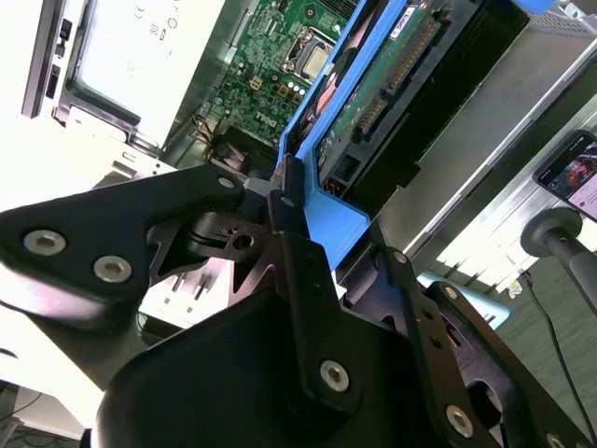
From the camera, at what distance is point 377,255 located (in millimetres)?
128

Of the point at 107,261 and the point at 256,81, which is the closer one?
the point at 107,261

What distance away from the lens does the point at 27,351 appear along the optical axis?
6.8 cm

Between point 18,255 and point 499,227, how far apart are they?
22.55 inches

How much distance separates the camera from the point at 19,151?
475 mm

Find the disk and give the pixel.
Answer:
(374,103)

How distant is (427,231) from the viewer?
1.086 feet

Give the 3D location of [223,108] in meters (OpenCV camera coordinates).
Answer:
(-0.086, -0.131, 0.428)

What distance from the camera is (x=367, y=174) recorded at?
13.2cm

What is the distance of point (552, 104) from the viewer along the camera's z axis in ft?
0.886

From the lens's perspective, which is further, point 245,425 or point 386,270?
point 386,270

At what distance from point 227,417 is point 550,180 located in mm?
540

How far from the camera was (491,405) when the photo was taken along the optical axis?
0.095 metres

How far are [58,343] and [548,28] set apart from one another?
42.8 centimetres

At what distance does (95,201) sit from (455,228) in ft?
0.997

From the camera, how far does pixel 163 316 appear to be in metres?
0.626

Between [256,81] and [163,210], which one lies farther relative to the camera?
[256,81]

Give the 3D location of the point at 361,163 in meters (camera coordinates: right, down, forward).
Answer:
(0.023, -0.020, 0.131)
